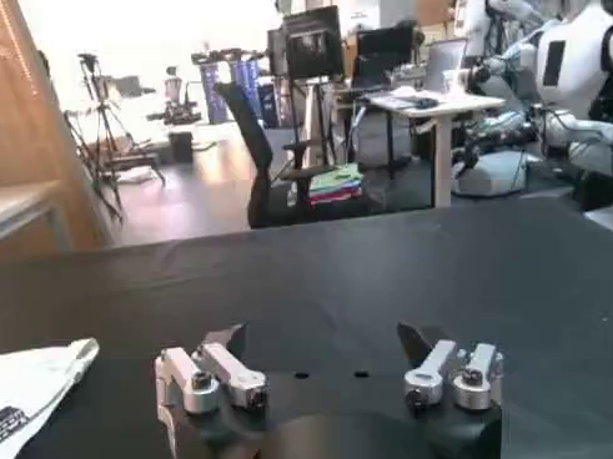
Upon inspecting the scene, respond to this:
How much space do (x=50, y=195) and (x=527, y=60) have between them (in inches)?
79.35

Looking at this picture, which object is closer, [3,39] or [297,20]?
[3,39]

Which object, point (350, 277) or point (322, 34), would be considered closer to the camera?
point (350, 277)

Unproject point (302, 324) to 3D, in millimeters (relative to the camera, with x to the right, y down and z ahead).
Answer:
(-4, 99, 424)

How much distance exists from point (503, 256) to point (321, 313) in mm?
243

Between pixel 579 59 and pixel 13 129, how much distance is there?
2.15m

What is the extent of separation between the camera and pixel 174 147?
504.8 centimetres

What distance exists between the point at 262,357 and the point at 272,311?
76 millimetres

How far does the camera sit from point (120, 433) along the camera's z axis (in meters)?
0.32

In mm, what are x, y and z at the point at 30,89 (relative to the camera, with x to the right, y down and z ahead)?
(-937, -476, 1367)

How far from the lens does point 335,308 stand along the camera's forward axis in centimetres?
44.4

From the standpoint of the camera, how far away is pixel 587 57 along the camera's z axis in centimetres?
158.7

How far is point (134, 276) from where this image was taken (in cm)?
57.5

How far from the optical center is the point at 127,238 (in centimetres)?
298.3

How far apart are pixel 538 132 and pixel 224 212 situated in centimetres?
237.0

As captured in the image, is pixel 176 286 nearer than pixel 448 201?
Yes

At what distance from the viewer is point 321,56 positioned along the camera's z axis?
2198 mm

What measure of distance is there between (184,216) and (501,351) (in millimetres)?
3149

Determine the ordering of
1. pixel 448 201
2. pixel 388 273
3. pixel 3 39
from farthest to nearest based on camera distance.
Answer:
pixel 448 201, pixel 3 39, pixel 388 273

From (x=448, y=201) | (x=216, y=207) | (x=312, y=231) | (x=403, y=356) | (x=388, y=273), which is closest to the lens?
(x=403, y=356)

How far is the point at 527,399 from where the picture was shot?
0.30 m

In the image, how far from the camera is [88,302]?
52.5 cm

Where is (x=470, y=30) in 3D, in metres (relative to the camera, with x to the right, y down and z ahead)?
(1.079, -1.312, 2.689)
